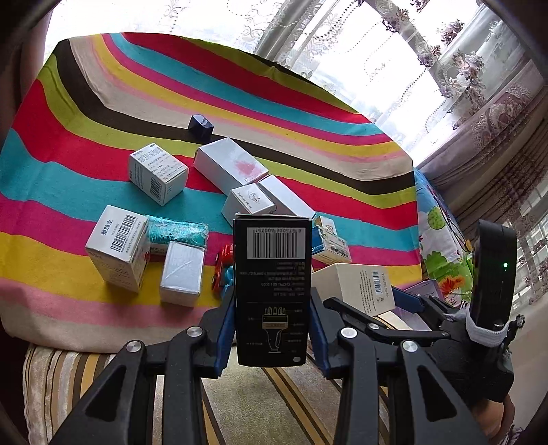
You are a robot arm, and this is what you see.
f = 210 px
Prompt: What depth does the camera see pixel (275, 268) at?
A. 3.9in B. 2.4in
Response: A

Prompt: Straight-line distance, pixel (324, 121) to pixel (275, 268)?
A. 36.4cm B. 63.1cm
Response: B

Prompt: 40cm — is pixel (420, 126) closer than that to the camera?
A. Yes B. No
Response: B

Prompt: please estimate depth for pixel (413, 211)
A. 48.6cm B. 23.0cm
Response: A

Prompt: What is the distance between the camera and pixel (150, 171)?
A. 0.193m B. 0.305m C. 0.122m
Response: A

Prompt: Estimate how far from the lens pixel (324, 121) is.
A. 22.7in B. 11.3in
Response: A

